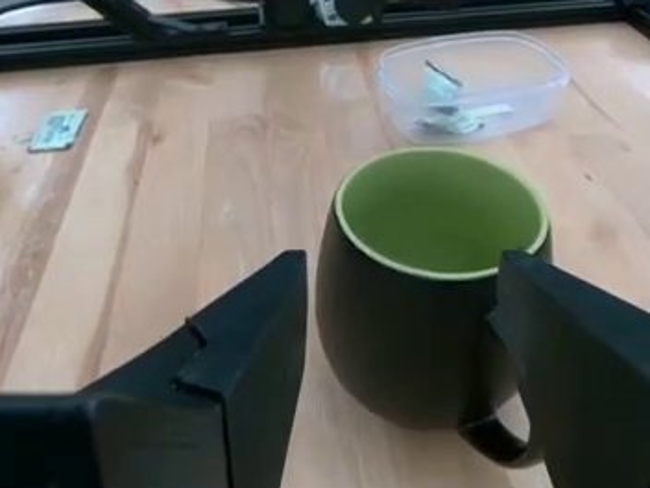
1. Is the gripper going to be short of the mug at column 433, row 280 even after moving 2 inches in the direction it points?
A. Yes B. No
A
2. Give the horizontal offset in the image from the fingertips to the mug at column 433, row 280.
A. 0.8 inches left B. 0.8 inches right
B
3. Give the up/down error between the gripper's forward axis and the mug at column 433, row 280, measured in the wrist camera view.
A. 2.1 inches up B. 2.1 inches down
B
